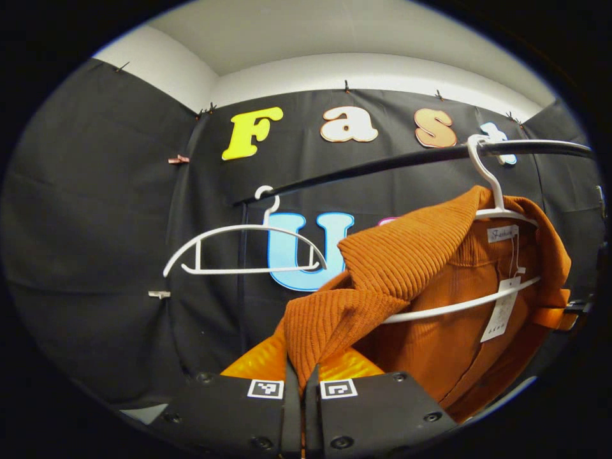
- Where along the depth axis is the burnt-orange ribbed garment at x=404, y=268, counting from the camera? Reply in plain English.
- Relative to the camera, the burnt-orange ribbed garment at x=404, y=268 sits at a depth of 4.2in.
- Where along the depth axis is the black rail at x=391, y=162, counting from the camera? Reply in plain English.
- Relative to the camera, the black rail at x=391, y=162 sits at a depth of 8.3in.
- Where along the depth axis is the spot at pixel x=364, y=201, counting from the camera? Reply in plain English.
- Relative to the camera, the spot at pixel x=364, y=201 sits at a depth of 25.9in.
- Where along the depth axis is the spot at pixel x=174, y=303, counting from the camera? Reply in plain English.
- Relative to the camera, the spot at pixel x=174, y=303 sits at a depth of 29.5in.
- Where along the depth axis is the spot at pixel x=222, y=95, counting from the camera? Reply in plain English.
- Relative to the camera, the spot at pixel x=222, y=95 sits at a depth of 52.5in.
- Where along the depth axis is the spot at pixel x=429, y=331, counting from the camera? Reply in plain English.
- Relative to the camera, the spot at pixel x=429, y=331 sits at a depth of 5.0in.
